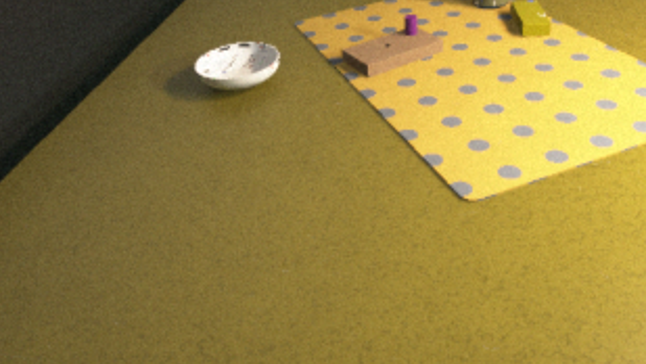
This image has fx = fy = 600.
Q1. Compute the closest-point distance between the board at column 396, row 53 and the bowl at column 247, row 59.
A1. Approximately 7.9 cm

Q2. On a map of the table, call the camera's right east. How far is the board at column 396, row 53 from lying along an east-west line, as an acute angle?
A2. Approximately 29 degrees

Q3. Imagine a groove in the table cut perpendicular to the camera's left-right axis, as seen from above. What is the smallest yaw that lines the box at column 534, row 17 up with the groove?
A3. Approximately 9 degrees

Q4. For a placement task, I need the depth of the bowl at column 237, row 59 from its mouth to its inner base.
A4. Approximately 2.4 cm

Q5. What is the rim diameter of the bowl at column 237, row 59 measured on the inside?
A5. Approximately 10.0 cm

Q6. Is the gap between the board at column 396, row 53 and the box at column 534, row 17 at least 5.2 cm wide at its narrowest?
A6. Yes

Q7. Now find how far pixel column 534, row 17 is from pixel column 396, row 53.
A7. Approximately 19.7 cm

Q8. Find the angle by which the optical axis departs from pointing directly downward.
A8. Approximately 54 degrees

